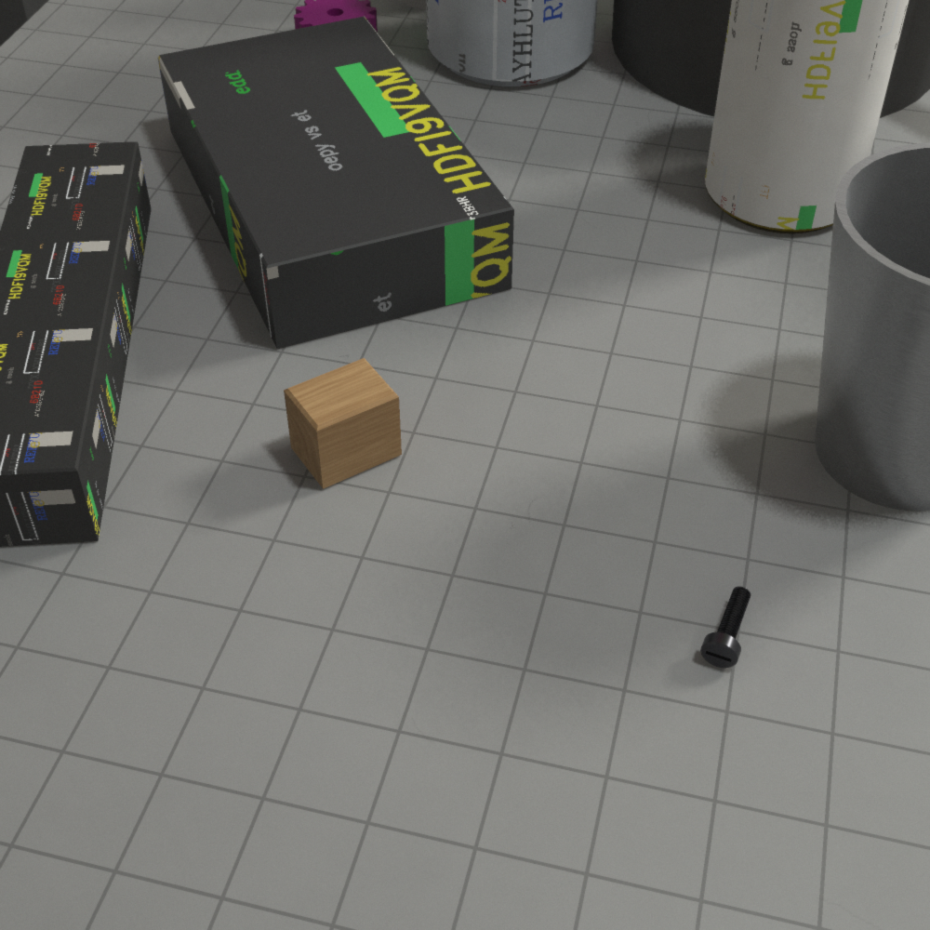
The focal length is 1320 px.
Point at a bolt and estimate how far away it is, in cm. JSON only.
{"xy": [724, 640], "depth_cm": 38.9}
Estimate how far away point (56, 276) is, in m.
0.477
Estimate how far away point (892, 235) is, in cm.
43.6
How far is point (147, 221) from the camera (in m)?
0.555
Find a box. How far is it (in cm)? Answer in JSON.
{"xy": [66, 333], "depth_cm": 45.4}
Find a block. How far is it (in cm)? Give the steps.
Location: (343, 422)
Endpoints: (324, 374), (365, 470)
Apparent size = √((365 - 324)² + (470 - 374)²) = 104 px
Physical size ≈ 3.6 cm
Depth = focal length · physical size / apparent size = 1320 · 3.6 / 104 = 45.7 cm
